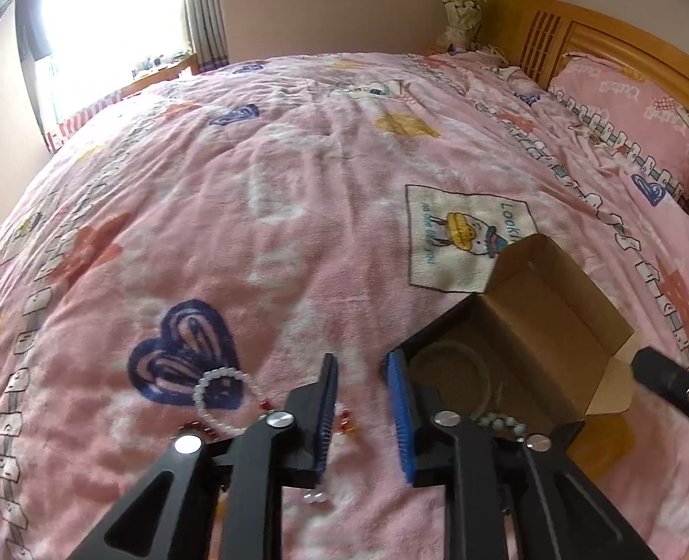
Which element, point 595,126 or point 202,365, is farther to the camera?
point 595,126

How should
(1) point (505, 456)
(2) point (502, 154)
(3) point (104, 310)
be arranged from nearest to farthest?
(1) point (505, 456), (3) point (104, 310), (2) point (502, 154)

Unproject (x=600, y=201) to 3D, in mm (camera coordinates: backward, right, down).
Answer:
(-407, 485, -158)

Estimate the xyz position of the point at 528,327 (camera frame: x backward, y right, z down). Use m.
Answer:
(-0.214, 0.152, 0.038)

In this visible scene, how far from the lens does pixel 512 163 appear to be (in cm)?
43.5

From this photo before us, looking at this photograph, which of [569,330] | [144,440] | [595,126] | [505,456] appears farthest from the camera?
[595,126]

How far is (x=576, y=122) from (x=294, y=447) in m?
1.084

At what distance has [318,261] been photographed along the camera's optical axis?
30.2cm

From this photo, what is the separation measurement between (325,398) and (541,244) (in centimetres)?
27.4

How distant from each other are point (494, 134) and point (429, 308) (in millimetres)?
492

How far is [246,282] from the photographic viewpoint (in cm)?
28.9

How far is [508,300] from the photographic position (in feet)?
0.755

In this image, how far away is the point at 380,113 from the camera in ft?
1.809

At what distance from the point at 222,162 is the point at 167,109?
0.498 m

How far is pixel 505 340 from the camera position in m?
0.222

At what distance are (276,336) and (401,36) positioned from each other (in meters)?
1.862

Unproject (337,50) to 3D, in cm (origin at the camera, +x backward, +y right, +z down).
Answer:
(-139.6, -6.0, -134.5)

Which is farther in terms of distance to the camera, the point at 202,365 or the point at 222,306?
the point at 222,306

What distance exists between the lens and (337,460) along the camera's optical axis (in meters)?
0.200

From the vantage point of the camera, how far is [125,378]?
0.742 ft

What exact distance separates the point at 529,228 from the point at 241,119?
594mm

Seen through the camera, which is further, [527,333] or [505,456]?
[527,333]

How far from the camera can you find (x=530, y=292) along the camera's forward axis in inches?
9.39
